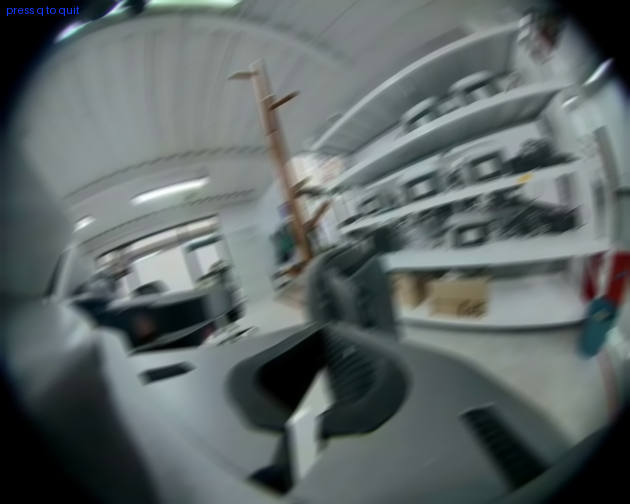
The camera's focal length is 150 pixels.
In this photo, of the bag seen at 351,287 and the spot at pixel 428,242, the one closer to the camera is the bag seen at 351,287.
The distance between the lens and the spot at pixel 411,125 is 70.0 cm.
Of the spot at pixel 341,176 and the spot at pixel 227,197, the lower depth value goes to the spot at pixel 341,176.
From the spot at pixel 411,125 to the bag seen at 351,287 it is 118.1 cm.
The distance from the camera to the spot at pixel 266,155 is 239.7 cm.
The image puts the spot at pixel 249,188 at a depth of 363.6 cm.
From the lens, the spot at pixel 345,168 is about 121.4 cm away.
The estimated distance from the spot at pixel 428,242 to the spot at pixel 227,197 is 437.9 cm.
